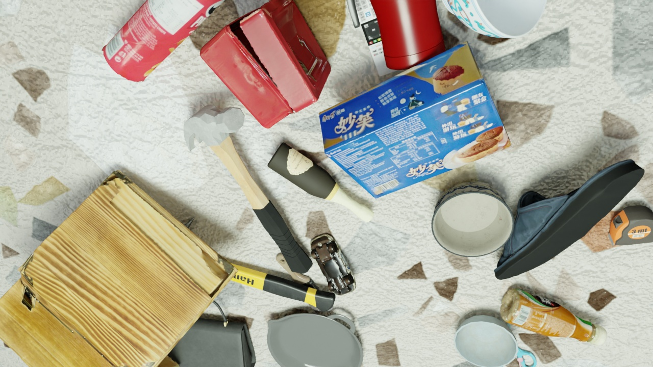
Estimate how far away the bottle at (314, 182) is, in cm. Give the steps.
Edge pixels: (274, 153), (373, 217)
Physical size ≈ 18.5 cm
Size in pixels = √((373 − 274)² + (217 − 153)²) = 118 px
Focal length ≈ 470 px
Depth = focal length × physical size ÷ size in pixels = 470 × 18.5 ÷ 118 = 73.7 cm
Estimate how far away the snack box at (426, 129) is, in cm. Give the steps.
Edge pixels: (330, 158), (488, 89)
Physical size ≈ 22.6 cm
Size in pixels = √((488 − 330)² + (158 − 89)²) = 172 px
Depth = focal length × physical size ÷ size in pixels = 470 × 22.6 ÷ 172 = 61.8 cm
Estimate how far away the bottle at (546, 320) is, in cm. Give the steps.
Edge pixels: (501, 301), (606, 338)
Physical size ≈ 18.4 cm
Size in pixels = √((606 − 501)² + (338 − 301)²) = 111 px
Depth = focal length × physical size ÷ size in pixels = 470 × 18.4 ÷ 111 = 77.9 cm
